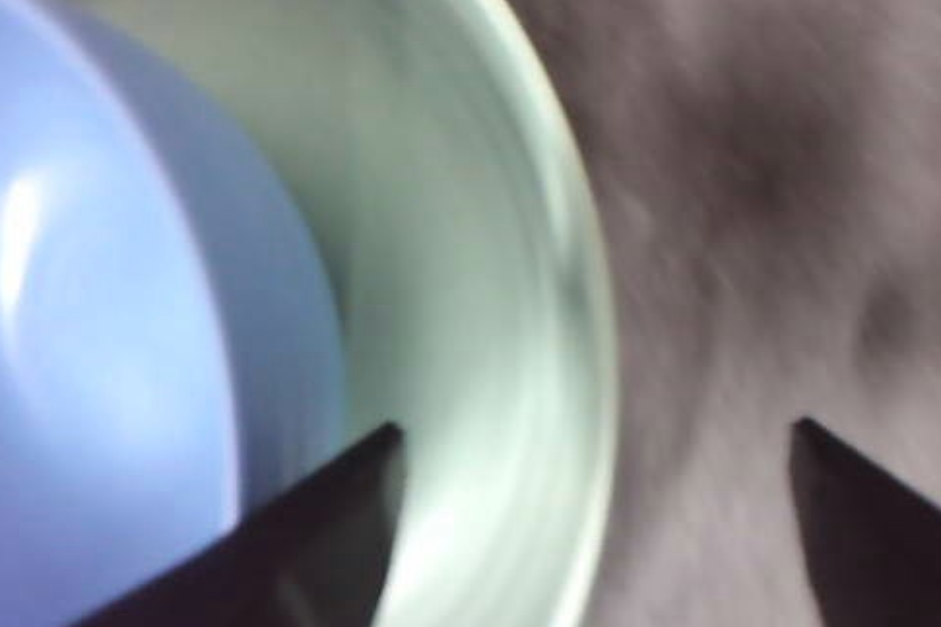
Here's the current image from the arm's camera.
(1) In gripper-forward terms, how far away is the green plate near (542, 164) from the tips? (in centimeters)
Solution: 3.6
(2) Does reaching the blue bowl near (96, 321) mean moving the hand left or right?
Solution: left
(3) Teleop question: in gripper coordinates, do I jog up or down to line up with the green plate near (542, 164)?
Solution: up
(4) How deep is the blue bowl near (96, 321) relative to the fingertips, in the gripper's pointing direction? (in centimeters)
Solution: 5.1
